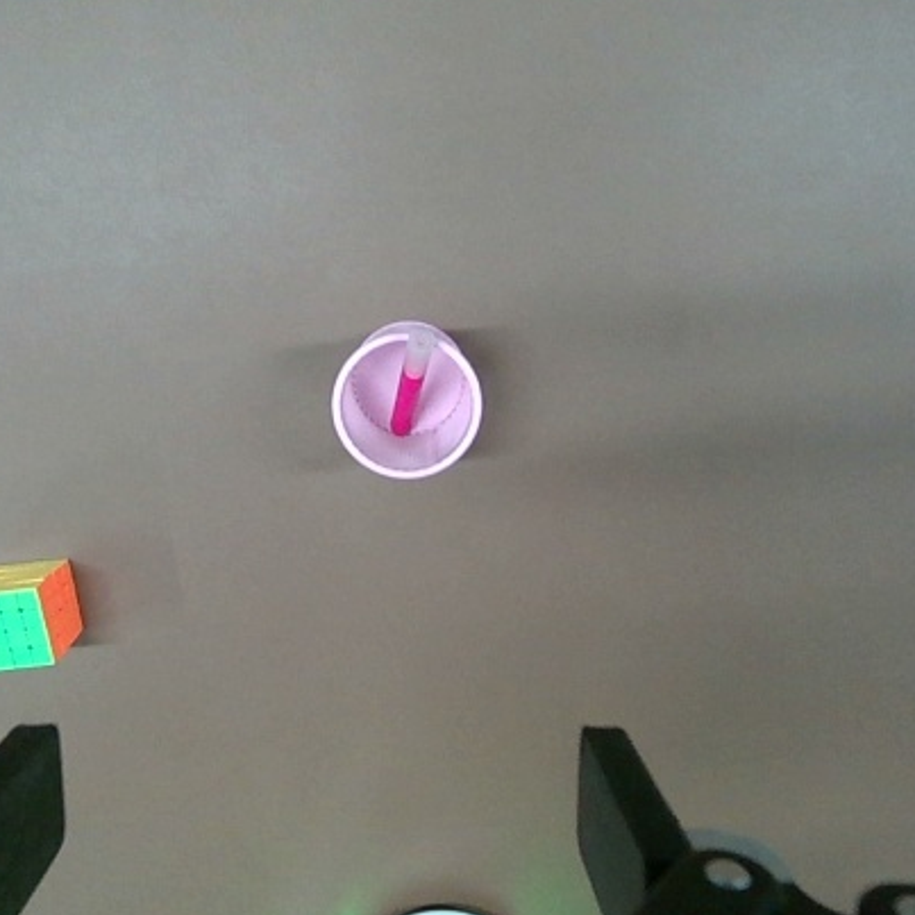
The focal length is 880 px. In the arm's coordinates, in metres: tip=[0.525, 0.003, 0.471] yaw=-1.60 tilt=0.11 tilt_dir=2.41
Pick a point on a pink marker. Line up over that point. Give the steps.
Pink marker: pixel (423, 341)
Where the gripper would land: (406, 425)
Error right in the picture ≈ 0.013 m
Error up in the picture ≈ 0.062 m
Picture right, in the arm's axes = (cos(yaw), sin(yaw)) = (cos(-1.60), sin(-1.60)) = (-0.029, -1.000)
Picture up, in the arm's axes = (-sin(yaw), cos(yaw)) = (1.000, -0.029)
Move = error right × picture right + error up × picture up = 0.013 × (-0.029, -1.000) + 0.062 × (1.000, -0.029) = (0.062, -0.015) m
New position = tip + move = (0.525, 0.003) + (0.062, -0.015) = (0.587, -0.012) m
Distance to move = √(0.062² + (-0.015)²) = 0.064 m
Lined up before moving (within 0.02 m)? 0.064 ≥ 0.02, so no
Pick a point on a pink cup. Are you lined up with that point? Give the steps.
Pink cup: pixel (423, 448)
Where the gripper would land: (406, 425)
Error right in the picture ≈ 0.011 m
Error up in the picture ≈ -0.012 m
Picture right, in the arm's axes = (cos(yaw), sin(yaw)) = (cos(-1.60), sin(-1.60)) = (-0.029, -1.000)
Picture up, in the arm's axes = (-sin(yaw), cos(yaw)) = (1.000, -0.029)
Move = error right × picture right + error up × picture up = 0.011 × (-0.029, -1.000) + (-0.012) × (1.000, -0.029) = (-0.012, -0.011) m
New position = tip + move = (0.525, 0.003) + (-0.012, -0.011) = (0.513, -0.008) m
Distance to move = √((-0.012)² + (-0.011)²) = 0.016 m
Lined up (within 0.02 m)? 0.016 < 0.02, so yes
